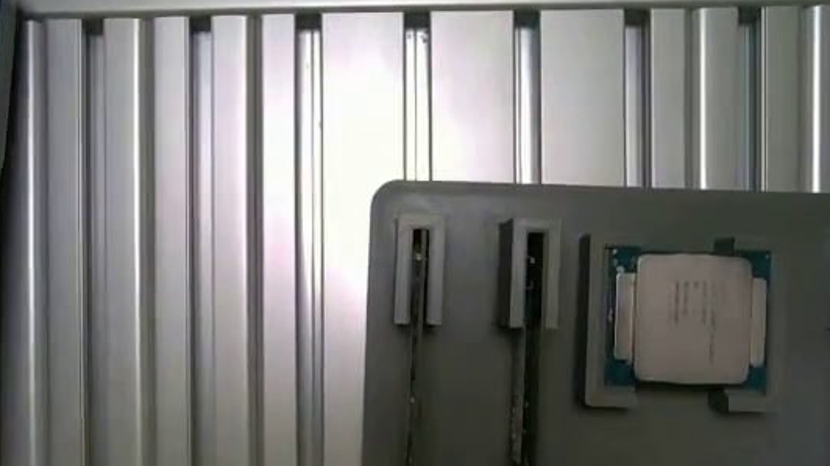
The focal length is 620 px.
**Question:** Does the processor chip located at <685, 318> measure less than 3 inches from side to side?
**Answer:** Yes

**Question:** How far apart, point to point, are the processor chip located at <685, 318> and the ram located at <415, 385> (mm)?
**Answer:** 91 millimetres

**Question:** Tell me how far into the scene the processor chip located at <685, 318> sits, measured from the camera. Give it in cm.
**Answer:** 20 centimetres

